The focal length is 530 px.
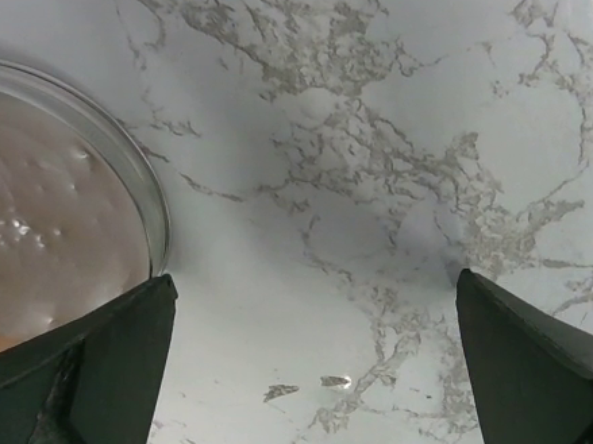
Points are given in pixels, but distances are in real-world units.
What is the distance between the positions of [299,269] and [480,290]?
2.06 inches

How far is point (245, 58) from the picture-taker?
123mm

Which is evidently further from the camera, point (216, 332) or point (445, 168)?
point (216, 332)

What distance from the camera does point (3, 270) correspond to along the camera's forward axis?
15.3cm

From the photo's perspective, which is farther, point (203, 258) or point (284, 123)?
point (203, 258)

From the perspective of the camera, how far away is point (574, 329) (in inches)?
3.87

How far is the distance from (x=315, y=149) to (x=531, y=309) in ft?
0.21

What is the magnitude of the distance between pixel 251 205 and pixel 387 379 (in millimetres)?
78

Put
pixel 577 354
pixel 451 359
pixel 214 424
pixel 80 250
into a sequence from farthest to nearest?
pixel 214 424 → pixel 451 359 → pixel 80 250 → pixel 577 354

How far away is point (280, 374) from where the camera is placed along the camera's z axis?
0.18 meters

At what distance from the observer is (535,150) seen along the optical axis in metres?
0.13

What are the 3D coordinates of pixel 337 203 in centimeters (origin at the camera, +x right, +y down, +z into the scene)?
(1.1, -0.5, 14.1)

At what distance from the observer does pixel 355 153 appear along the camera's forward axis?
133mm

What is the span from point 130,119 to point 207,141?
20 millimetres

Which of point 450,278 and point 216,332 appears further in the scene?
point 216,332

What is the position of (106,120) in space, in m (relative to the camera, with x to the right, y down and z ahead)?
(-0.048, -0.025, 0.135)

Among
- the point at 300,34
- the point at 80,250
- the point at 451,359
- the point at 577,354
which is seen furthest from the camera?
the point at 451,359

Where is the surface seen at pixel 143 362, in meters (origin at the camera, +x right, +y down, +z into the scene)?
(-0.035, 0.032, 0.124)

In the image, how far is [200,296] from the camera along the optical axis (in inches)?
6.52

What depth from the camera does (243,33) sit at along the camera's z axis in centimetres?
12.0

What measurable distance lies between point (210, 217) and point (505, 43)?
87 mm

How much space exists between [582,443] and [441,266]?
0.246 feet

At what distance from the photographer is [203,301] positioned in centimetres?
16.7
